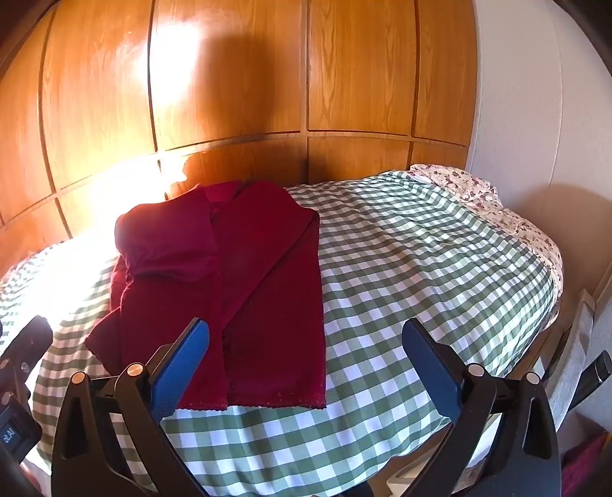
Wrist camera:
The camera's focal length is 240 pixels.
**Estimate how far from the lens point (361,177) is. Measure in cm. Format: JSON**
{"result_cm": 74.2}

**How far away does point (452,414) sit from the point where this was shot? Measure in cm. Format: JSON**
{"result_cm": 5.6}

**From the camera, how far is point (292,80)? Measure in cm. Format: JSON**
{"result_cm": 46.0}

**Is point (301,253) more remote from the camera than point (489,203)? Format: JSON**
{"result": false}

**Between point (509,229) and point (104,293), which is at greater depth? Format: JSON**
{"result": "point (509,229)"}

